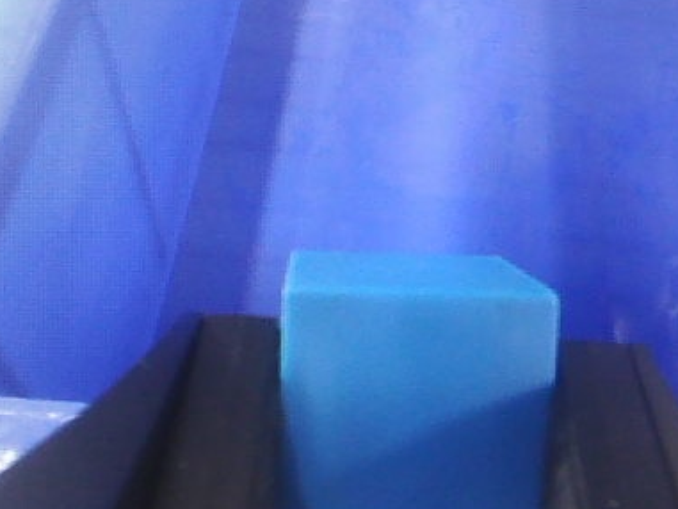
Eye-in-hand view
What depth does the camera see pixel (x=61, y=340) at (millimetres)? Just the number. 254
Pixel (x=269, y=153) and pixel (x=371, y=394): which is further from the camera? pixel (x=269, y=153)
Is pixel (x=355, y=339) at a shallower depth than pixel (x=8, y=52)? Yes
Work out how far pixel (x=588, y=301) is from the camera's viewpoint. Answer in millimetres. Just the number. 373
